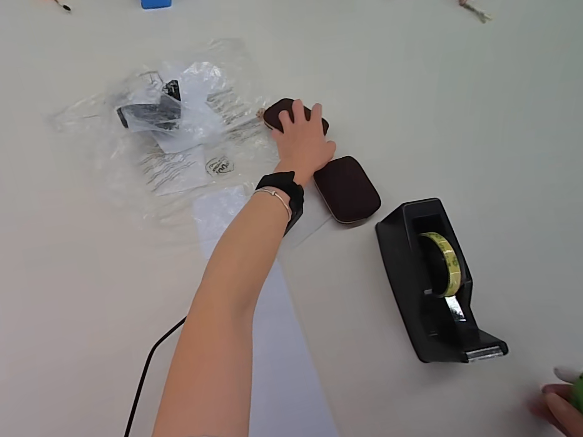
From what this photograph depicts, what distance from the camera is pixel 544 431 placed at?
1.021 ft

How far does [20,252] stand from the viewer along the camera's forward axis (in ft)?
1.493

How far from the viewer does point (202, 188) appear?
0.448 meters

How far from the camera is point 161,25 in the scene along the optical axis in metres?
0.625

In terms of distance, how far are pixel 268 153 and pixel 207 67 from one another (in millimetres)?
239

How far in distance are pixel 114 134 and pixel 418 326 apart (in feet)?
1.850

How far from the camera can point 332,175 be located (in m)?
0.429

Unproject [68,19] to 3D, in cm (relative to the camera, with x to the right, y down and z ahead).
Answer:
(-53.0, -47.5, 62.1)

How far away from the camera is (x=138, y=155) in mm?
458

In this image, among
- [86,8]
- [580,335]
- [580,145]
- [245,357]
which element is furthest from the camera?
[86,8]

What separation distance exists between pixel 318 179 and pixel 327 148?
0.057 metres

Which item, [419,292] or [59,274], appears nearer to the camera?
[419,292]

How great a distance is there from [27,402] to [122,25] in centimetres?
78.1

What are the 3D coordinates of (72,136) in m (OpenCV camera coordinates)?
(-0.408, -0.154, 0.488)

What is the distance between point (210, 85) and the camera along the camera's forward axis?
21.09 inches

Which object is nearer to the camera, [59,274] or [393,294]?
[393,294]

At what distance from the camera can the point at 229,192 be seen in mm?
449

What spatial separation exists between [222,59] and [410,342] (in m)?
0.638

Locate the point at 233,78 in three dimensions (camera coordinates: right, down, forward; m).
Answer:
(-0.120, -0.294, 0.547)

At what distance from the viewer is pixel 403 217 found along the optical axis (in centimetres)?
34.4

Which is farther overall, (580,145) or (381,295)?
(580,145)

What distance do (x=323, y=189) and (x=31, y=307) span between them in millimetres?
557

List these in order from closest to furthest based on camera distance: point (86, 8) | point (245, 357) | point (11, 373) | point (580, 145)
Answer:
point (245, 357) < point (11, 373) < point (580, 145) < point (86, 8)
